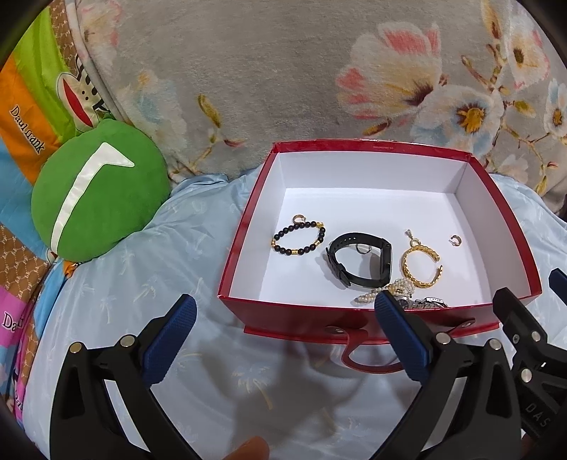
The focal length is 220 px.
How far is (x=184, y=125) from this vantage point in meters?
0.353

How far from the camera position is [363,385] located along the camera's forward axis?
0.161 metres

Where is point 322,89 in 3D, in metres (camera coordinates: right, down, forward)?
(0.061, -0.218, 0.285)

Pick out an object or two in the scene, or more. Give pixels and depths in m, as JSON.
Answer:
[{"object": "black watch", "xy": [358, 260], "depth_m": 0.258}]

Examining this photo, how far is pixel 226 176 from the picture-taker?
452 millimetres

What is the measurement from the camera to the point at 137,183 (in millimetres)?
373

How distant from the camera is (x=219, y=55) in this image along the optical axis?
0.798 ft

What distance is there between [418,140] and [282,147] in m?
0.257

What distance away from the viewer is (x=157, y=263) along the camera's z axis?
306mm

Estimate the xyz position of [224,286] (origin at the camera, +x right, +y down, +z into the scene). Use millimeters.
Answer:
(-47, 45, 166)

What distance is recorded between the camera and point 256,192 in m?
0.244

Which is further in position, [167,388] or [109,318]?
[109,318]

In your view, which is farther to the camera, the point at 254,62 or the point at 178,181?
the point at 178,181

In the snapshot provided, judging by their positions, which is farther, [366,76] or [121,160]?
[121,160]

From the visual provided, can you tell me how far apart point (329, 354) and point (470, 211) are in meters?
0.304

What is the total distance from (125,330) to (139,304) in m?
0.047

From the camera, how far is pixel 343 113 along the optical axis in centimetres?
31.4

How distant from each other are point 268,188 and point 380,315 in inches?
8.71
